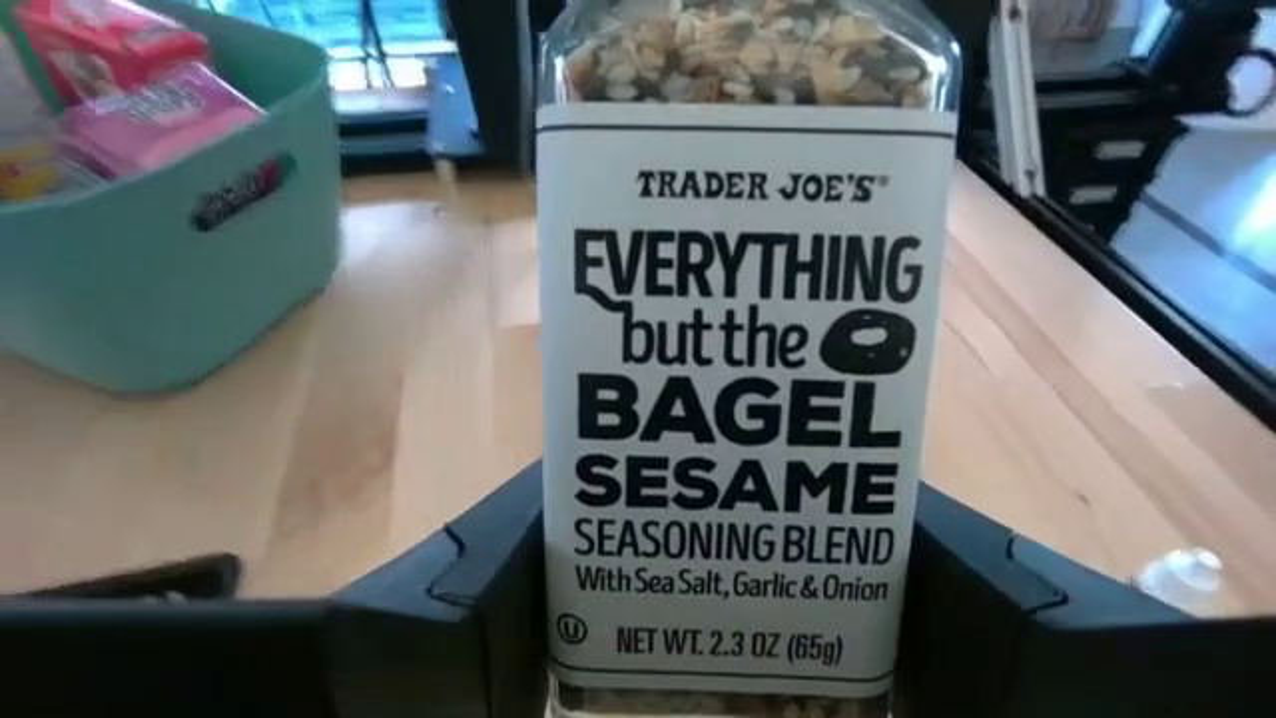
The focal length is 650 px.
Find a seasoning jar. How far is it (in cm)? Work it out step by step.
Location: (746, 118)
Edges: (545, 359), (930, 359)
Span in the image = 930 − 545 = 385 px
Real span ≈ 4.1 cm
Depth = focal length × real span / span in the image = 650 × 4.1 / 385 = 6.9 cm
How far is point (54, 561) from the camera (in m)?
0.253
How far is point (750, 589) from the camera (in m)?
0.073
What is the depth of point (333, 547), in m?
0.260
